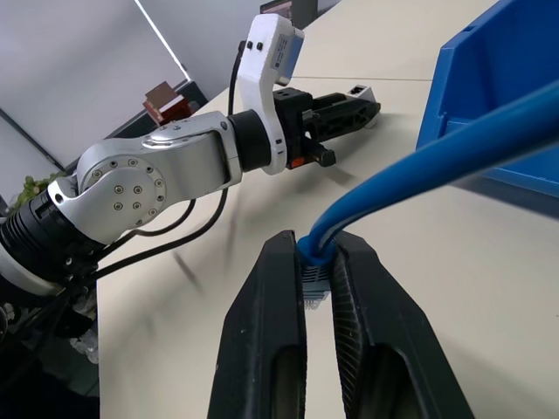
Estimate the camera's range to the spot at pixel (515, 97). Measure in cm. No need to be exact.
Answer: Approximately 22 cm.
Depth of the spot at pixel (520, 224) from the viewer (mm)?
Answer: The spot at pixel (520, 224) sits about 184 mm away.
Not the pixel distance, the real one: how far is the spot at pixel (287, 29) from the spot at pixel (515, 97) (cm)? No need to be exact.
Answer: approx 15 cm
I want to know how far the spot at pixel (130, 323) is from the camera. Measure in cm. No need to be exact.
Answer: I'd say 29 cm.
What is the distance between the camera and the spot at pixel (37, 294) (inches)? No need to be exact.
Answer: The spot at pixel (37, 294) sits about 9 in away.
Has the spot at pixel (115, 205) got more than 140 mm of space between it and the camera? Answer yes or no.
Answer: Yes.
